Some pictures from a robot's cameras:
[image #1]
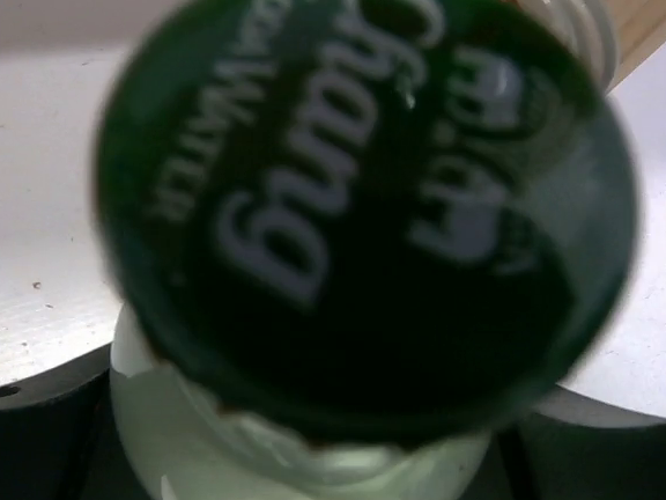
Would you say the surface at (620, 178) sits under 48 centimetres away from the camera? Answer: yes
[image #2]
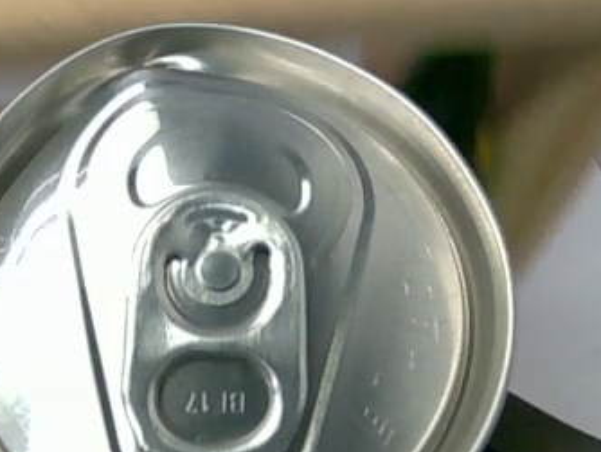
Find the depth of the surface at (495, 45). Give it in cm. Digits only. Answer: 21.6
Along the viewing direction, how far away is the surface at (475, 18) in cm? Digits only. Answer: 20.6
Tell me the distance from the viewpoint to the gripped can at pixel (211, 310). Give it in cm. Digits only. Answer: 8.8
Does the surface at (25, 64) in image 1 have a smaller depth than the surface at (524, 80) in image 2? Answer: yes
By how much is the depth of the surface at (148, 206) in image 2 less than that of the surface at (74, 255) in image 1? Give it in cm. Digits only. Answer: 8.9
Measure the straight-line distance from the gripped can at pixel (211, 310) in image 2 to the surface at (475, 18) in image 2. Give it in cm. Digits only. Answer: 15.1
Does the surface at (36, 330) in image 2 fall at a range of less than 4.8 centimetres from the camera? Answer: no
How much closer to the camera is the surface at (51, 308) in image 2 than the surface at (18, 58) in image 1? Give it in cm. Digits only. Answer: 11.9
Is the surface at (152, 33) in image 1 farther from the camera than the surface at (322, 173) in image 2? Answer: yes
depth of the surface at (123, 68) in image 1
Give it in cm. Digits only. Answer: 21.6
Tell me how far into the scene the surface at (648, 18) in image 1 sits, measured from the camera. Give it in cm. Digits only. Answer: 19.0
